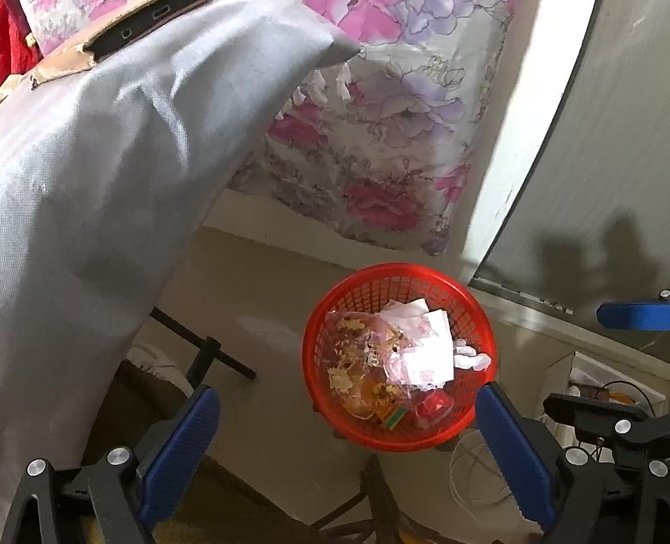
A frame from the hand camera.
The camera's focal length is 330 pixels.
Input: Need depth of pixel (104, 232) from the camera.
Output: ~10.7 centimetres
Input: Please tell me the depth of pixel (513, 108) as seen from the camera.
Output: ~33.0 centimetres
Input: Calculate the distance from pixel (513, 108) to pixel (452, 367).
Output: ~32.4 centimetres
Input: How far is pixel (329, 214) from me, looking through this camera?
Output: ~53.4 centimetres
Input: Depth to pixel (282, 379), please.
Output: ~73.4 centimetres
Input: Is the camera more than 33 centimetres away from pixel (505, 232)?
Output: Yes
